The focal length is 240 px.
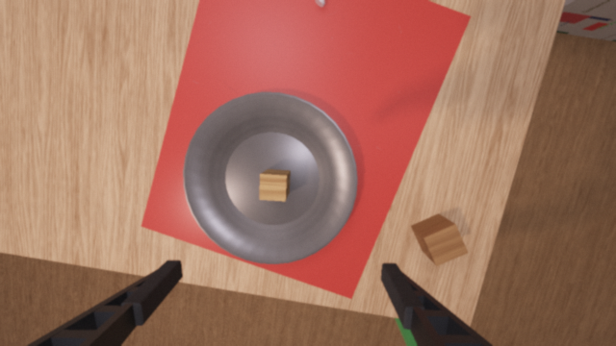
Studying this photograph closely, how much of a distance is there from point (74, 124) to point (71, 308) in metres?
1.706

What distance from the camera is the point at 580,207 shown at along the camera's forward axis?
1.202m

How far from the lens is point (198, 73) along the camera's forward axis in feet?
1.020

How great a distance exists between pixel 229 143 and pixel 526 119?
38.8 centimetres

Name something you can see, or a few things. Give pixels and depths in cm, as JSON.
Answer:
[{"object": "block", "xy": [274, 185], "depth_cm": 27.9}, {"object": "plate", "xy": [259, 147], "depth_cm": 31.9}]

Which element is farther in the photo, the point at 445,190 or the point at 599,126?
the point at 599,126

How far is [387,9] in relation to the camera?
0.962 feet

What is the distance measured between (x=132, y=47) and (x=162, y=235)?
259mm

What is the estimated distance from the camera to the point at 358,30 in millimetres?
298

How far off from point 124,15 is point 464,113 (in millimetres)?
456

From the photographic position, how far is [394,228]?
33.4cm

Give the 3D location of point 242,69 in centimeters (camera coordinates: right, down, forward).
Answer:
(-8.6, -13.4, 30.9)

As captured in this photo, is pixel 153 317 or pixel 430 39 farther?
pixel 153 317

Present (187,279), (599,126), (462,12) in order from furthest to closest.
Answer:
(599,126)
(187,279)
(462,12)

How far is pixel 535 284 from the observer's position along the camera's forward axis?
126.9cm

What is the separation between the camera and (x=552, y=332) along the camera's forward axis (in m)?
1.305

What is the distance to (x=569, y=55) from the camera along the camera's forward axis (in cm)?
110.3

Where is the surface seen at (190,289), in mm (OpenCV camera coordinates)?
(-662, 657, 1334)
